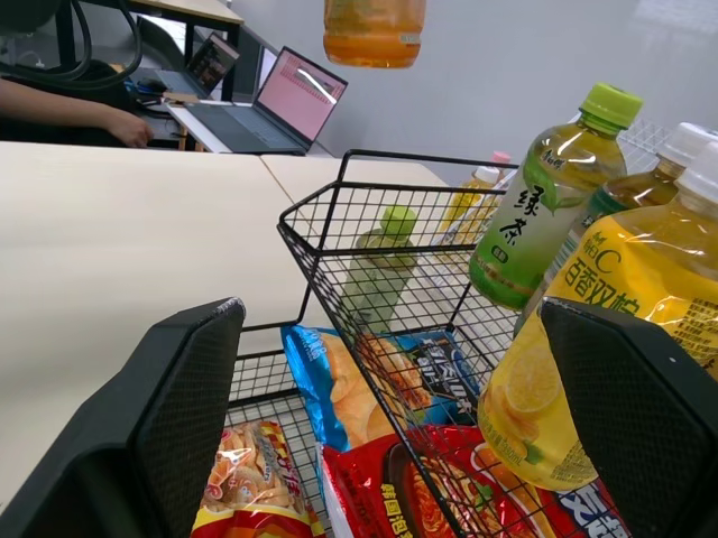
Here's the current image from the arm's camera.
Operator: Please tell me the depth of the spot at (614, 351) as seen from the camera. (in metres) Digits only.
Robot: 0.076
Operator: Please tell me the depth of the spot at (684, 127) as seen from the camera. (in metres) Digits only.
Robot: 0.203
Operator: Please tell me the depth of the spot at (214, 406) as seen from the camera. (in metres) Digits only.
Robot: 0.082
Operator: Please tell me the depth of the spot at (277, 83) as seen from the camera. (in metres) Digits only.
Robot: 1.307
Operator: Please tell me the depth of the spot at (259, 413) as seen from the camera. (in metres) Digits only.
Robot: 0.382
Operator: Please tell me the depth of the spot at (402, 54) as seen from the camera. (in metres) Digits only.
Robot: 0.287
